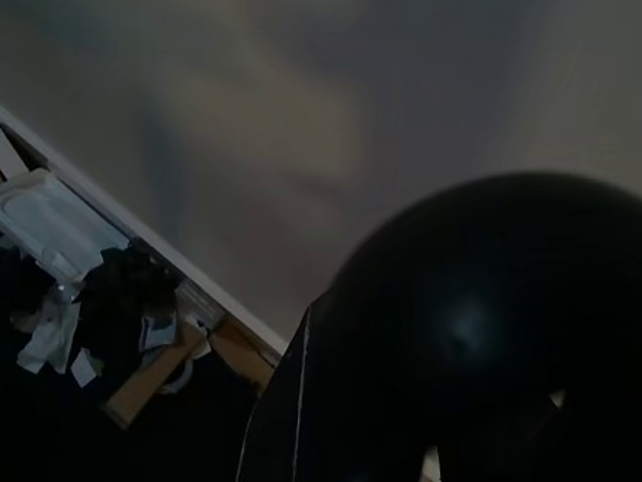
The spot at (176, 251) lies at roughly 25 in from the camera.
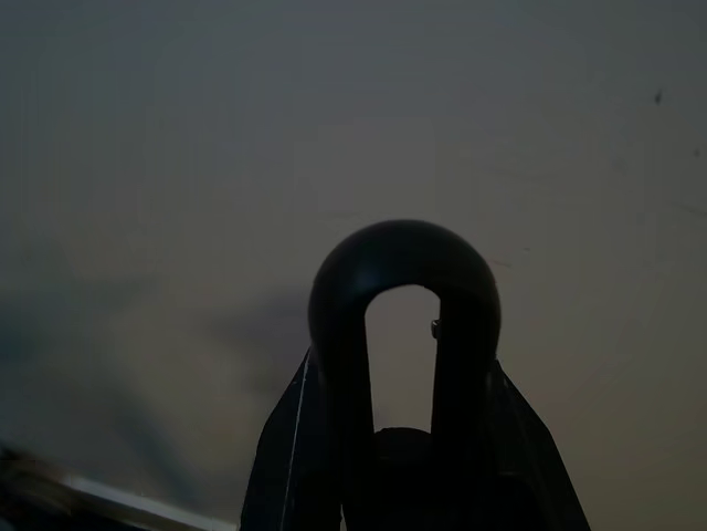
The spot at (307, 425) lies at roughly 3 in from the camera.
